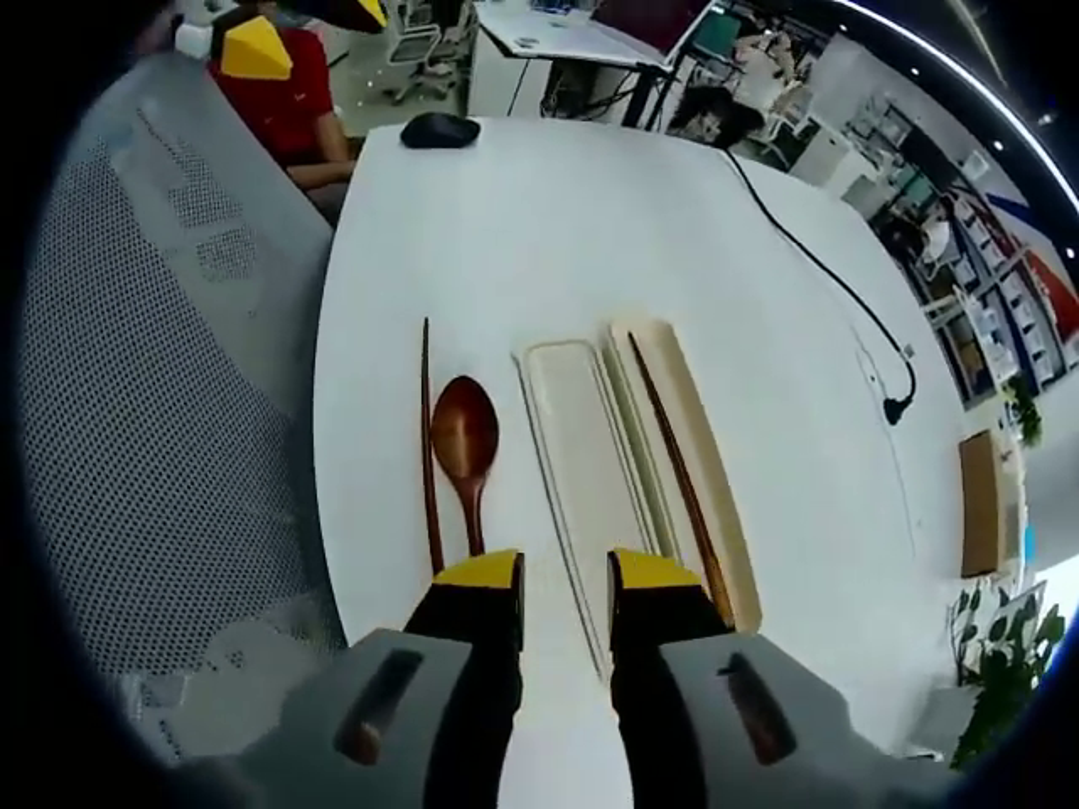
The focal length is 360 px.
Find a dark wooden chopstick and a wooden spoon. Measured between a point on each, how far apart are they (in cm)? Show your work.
Dark wooden chopstick: pixel (705, 548), depth ≈ 20.4 cm
Wooden spoon: pixel (466, 422), depth ≈ 20.2 cm
Difference in the image plane ≈ 17.2 cm
Depth difference = 20.4 − 20.2 = 0.2 cm
Distance = √(difference in the image plane² + depth difference²) = √(17.2² + 0.2²) = 17.2 cm
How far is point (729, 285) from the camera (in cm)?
32.8
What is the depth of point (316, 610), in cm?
15.5
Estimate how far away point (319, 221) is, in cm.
25.1
